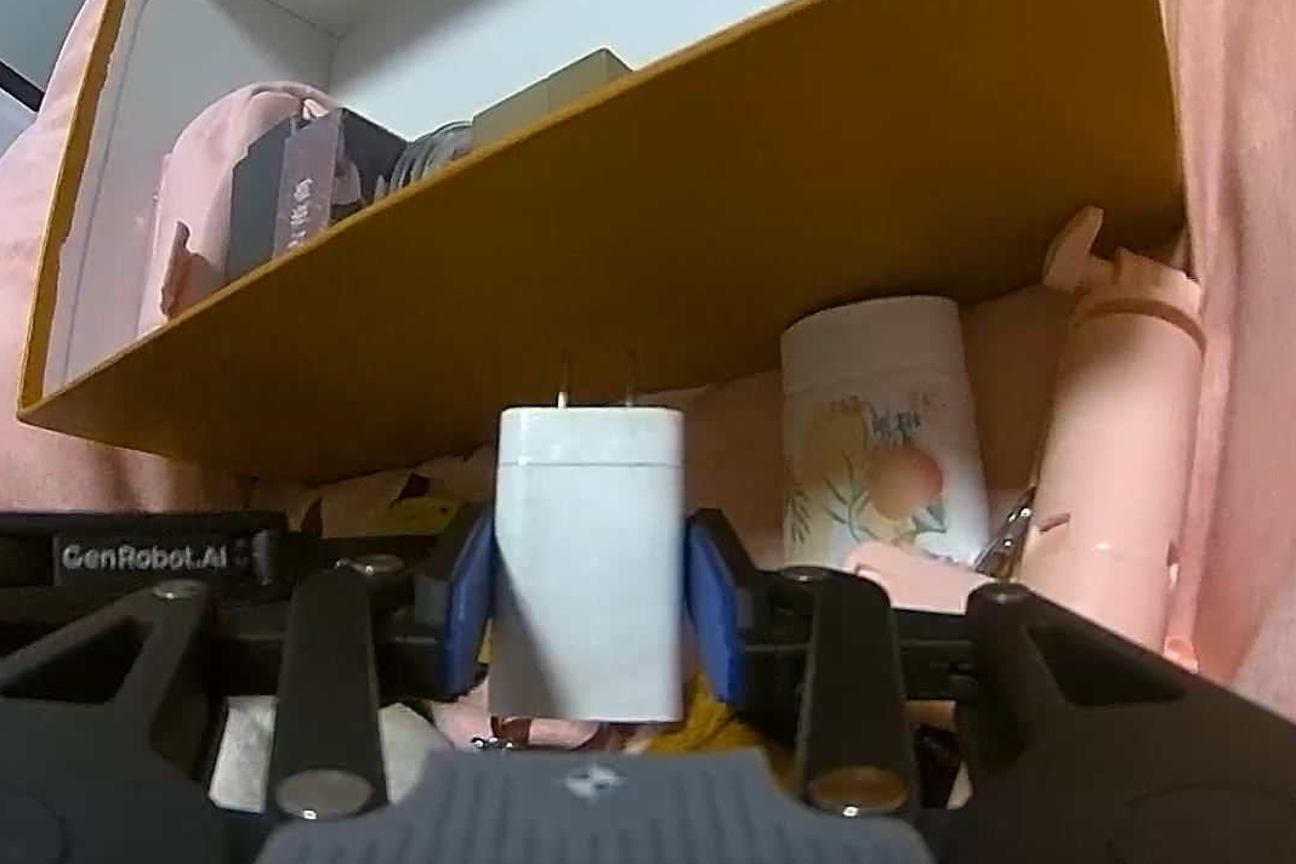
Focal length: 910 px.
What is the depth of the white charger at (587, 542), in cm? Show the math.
Real size ≈ 4.8 cm
Endpoints: (584, 721), (590, 408)
Size in pixels = sqrt((590 - 584)^2 + (721 - 408)^2) = 313 px
Distance = focal length * real size / size in pixels = 910 * 4.8 / 313 = 14.0 cm
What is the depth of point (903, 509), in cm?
16.8
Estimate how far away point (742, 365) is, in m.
0.221
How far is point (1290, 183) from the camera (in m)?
0.114
